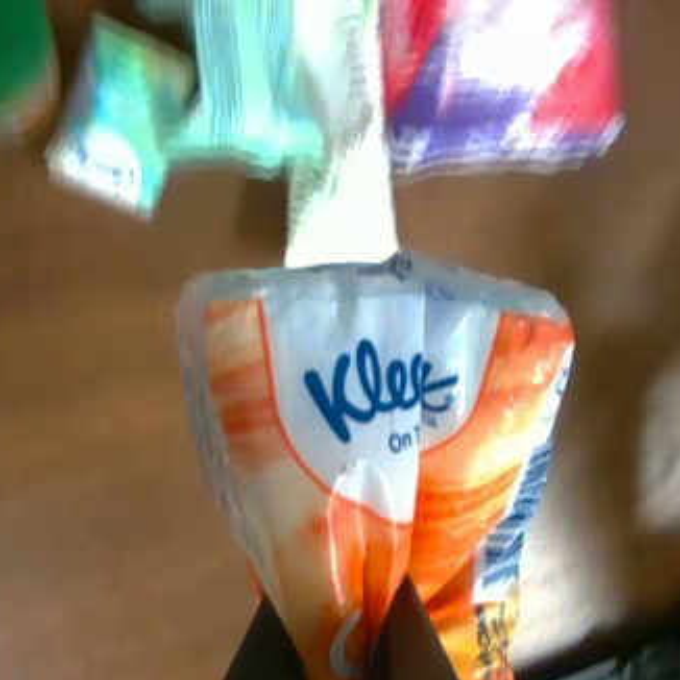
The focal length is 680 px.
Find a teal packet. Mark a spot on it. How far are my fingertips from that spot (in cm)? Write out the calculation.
Where the fingertips would meet: pixel (342, 617), depth ≈ 9.5 cm
Teal packet: pixel (126, 111), depth ≈ 32.9 cm
Ahead = object depth - fingertip depth = 32.9 - 9.5 = 23.4 cm
Right of the fingertips ≈ -10.8 cm
Down from the fingertips ≈ -16.3 cm
Total distance = sqrt(ahead^2 + right^2 + down^2) = sqrt(23.4^2 + (-10.8)^2 + (-16.3)^2) = 30.5 cm
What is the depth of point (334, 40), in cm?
34.4
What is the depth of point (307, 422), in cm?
7.8
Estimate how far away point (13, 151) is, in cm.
34.5
